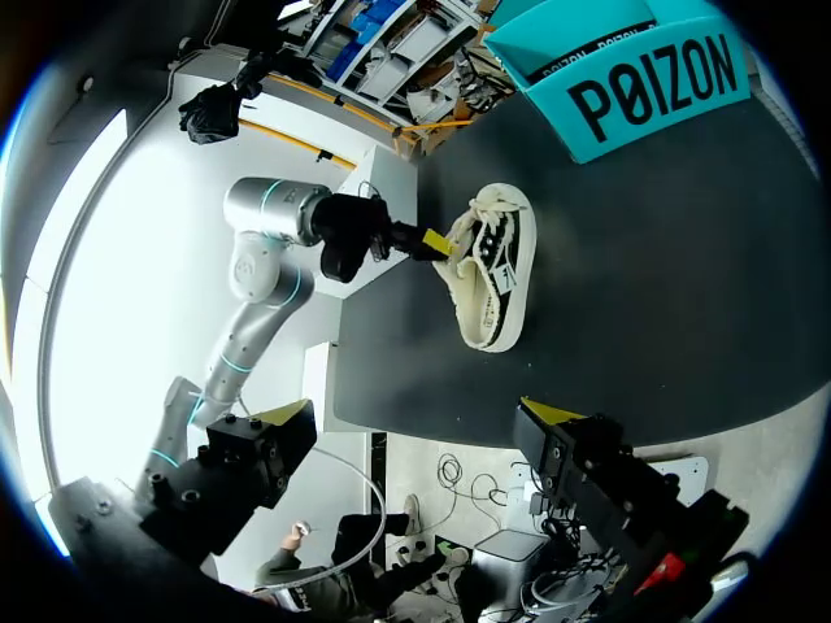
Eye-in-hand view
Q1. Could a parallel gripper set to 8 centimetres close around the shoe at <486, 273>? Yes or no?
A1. no

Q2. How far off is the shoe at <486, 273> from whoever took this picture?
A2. Close to 31.6 centimetres.

